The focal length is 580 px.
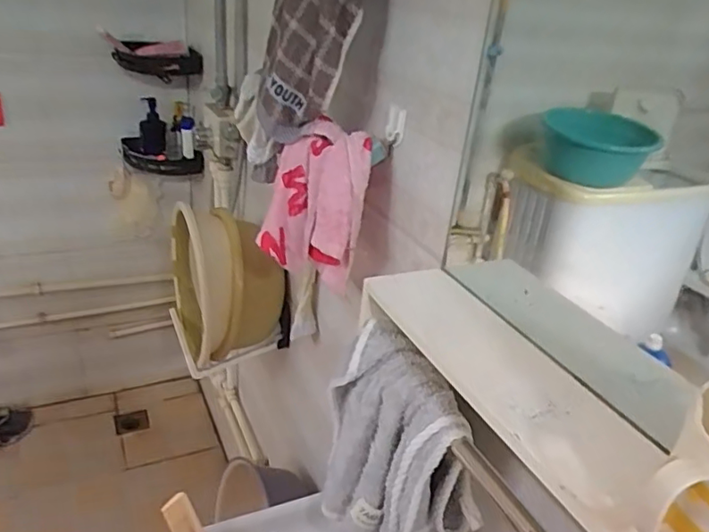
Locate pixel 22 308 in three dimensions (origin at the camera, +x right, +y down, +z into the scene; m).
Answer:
(-1.027, 0.131, 1.787)

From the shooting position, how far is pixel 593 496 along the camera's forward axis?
0.362 m

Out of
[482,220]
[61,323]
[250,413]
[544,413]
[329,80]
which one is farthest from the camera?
[482,220]

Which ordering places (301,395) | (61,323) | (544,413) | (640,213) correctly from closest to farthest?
(544,413) → (301,395) → (61,323) → (640,213)

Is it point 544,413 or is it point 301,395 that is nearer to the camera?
point 544,413

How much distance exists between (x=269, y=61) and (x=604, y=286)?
189.0 cm

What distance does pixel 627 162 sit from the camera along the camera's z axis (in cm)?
203.0

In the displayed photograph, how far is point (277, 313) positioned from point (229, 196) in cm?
41.9

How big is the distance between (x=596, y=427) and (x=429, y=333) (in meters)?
0.165

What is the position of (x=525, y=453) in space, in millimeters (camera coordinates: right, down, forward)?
(119, 130, 402)

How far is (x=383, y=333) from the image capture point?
23.51 inches

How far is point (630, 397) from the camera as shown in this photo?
1.569ft

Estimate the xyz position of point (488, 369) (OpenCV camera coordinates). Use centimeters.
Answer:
(11.3, 8.8, 48.7)

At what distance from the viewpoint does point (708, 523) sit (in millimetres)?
298

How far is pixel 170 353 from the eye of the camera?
6.808ft

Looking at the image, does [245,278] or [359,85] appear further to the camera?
[245,278]

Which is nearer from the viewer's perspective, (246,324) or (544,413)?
(544,413)

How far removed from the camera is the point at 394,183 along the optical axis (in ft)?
2.374

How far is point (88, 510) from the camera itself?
1744mm

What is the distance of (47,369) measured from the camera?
6.307ft

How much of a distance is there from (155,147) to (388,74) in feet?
3.960

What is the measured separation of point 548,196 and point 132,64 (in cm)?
145.5

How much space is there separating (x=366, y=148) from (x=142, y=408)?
1.782 metres
